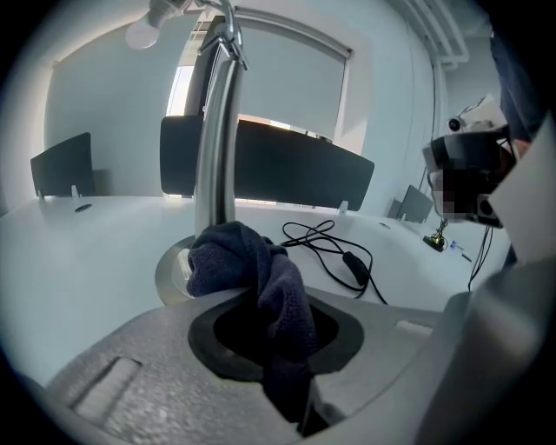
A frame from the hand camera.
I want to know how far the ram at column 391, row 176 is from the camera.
not in this picture
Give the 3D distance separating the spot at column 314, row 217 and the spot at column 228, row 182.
about 37.8cm
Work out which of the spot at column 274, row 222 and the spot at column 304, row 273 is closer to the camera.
the spot at column 304, row 273
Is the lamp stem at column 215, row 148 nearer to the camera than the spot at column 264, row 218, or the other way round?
the lamp stem at column 215, row 148
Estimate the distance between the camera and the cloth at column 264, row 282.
about 9.2cm
